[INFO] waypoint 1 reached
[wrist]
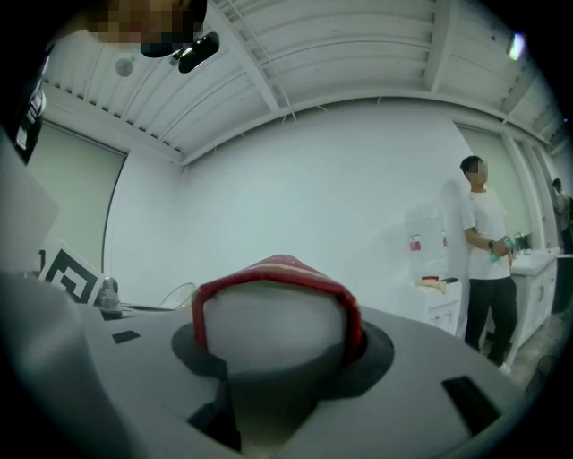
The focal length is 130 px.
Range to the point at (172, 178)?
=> 1.83 m, roughly.
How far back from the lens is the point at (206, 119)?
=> Estimated at 1.41 m.
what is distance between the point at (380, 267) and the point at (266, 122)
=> Approximately 2.11 m.
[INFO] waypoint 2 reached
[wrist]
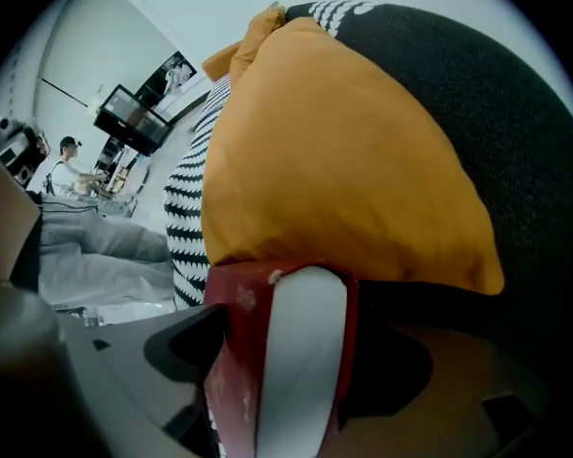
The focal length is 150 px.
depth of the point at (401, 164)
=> The camera is 0.07 m from the point at (401, 164).
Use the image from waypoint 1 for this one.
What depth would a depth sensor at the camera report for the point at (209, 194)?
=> Estimated at 1.69 m.
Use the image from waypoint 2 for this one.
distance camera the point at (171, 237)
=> Roughly 0.35 m.
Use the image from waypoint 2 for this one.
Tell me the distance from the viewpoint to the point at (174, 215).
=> It's about 0.36 m away.
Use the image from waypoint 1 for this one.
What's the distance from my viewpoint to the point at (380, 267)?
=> Its depth is about 0.87 m.
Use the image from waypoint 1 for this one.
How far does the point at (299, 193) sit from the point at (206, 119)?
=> They're about 1.72 m apart.
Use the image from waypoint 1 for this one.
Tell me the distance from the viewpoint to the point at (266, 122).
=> The depth is 1.57 m.
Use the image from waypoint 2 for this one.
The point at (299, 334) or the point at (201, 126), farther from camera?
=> The point at (201, 126) lies farther out.
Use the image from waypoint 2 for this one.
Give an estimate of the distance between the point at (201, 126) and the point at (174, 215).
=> Roughly 0.50 m.
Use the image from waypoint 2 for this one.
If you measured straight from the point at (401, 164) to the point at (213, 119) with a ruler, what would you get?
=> roughly 0.75 m
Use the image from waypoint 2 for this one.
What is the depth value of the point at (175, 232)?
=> It's 0.36 m away.
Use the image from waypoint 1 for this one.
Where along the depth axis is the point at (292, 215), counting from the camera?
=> It's 1.20 m away.
